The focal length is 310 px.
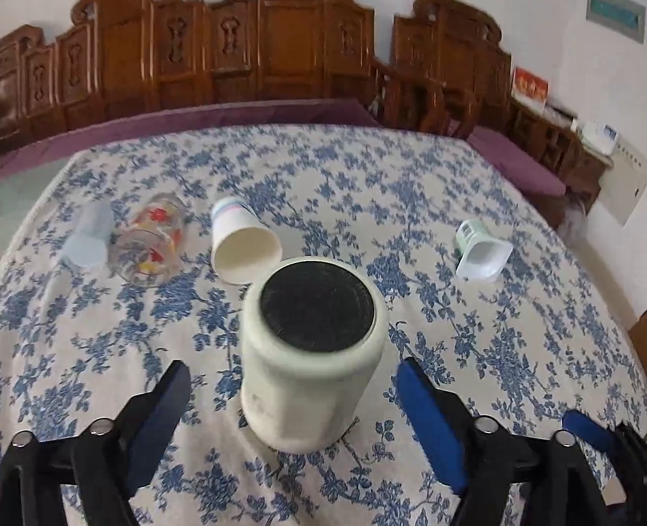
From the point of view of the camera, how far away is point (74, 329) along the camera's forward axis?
9.51 inches

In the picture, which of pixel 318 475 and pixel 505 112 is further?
pixel 505 112

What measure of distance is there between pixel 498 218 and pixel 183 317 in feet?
1.698

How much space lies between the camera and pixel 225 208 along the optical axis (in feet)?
1.037

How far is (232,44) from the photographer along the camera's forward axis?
3.230 ft

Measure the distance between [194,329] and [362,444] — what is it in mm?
185

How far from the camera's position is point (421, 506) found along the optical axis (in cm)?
17.9

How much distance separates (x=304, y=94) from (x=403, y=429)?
126.3 centimetres

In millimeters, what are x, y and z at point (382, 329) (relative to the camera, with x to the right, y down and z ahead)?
(28, 30, 139)

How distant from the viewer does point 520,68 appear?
1210 mm

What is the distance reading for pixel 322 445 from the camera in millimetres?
202

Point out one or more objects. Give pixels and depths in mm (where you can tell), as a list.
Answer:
- pale blue cup (87,244): 285 mm
- paper cup (243,246): 295 mm
- flowered tablecloth (471,367): 277 mm
- flowered glass (150,241)
- tall cream cup (310,357): 123 mm
- white square-mouthed cup (481,251): 350 mm

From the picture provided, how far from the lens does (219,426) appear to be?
0.691ft

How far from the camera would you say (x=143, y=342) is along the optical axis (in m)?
0.249

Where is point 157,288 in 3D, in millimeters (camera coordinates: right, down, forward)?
(-178, 26, 297)

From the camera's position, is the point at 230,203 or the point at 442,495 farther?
the point at 230,203

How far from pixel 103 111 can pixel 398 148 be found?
121.7 centimetres

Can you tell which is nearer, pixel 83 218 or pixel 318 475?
pixel 318 475
